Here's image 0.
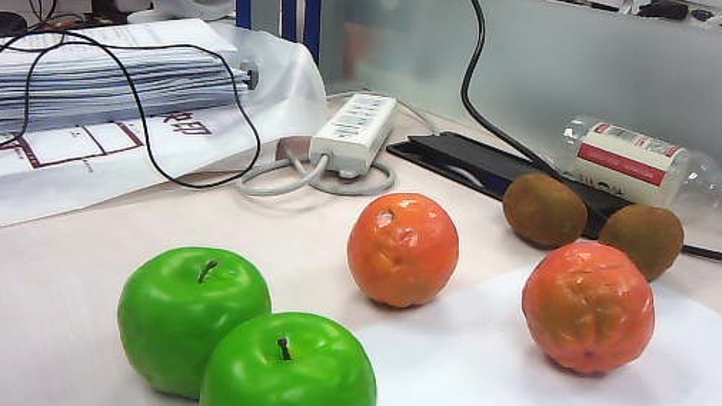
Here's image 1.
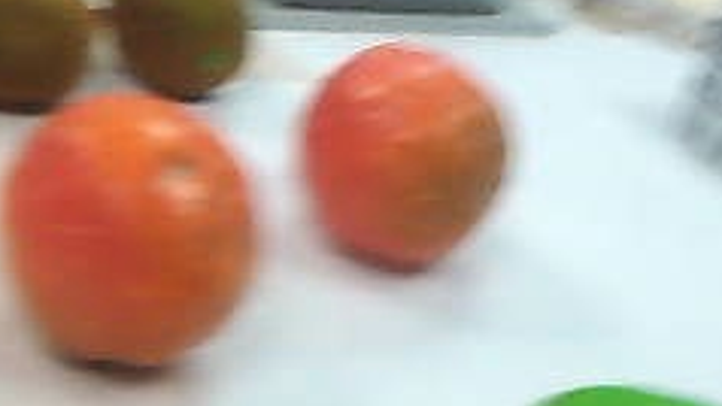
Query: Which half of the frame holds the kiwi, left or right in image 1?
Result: left
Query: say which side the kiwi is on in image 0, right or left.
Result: right
